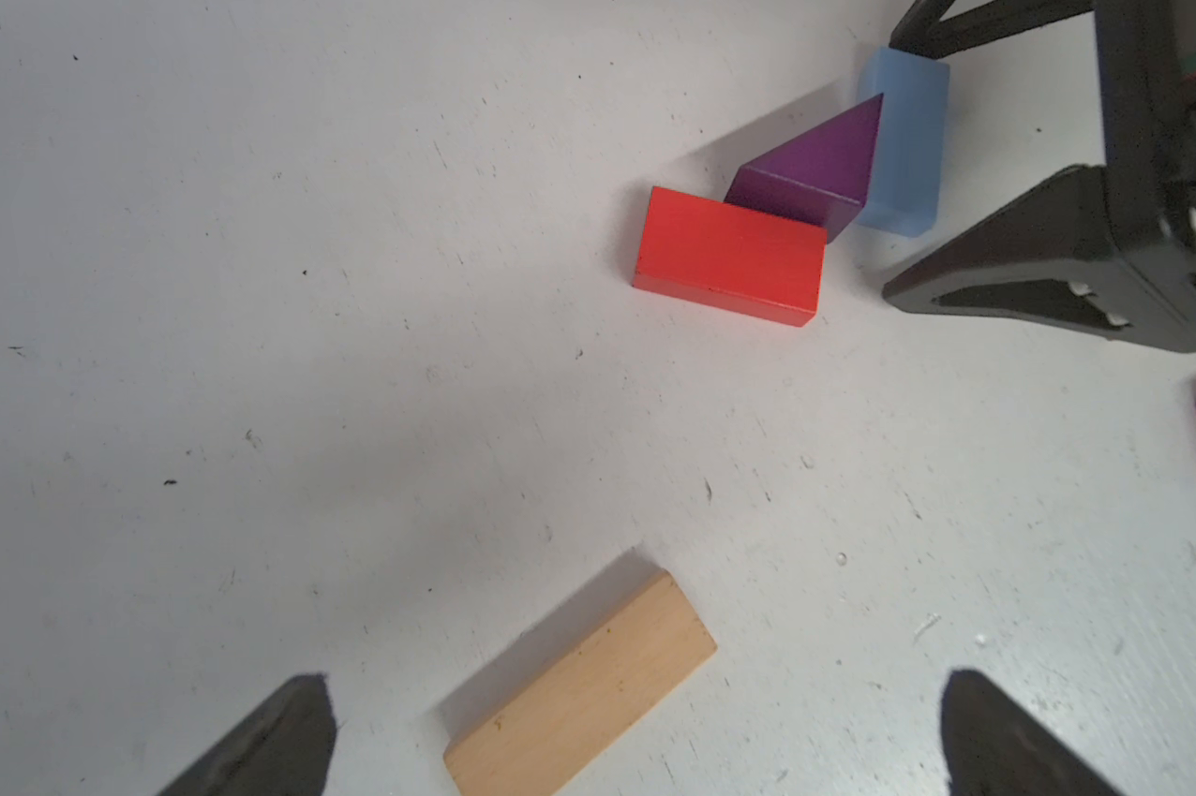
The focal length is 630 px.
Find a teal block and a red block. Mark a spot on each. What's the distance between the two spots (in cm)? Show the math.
Teal block: pixel (902, 77), depth ~ 22.0 cm
Red block: pixel (727, 257), depth ~ 20.1 cm
Gap in the image plane ~ 8.9 cm
Depth gap = 22.0 - 20.1 = 1.9 cm
Distance = sqrt(gap in the image plane**2 + depth gap**2) = sqrt(8.9**2 + 1.9**2) = 9.1 cm
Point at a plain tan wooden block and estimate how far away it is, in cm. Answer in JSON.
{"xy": [515, 760], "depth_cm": 16.6}
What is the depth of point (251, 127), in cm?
21.8
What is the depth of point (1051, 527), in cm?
20.2
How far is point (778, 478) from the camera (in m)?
0.20
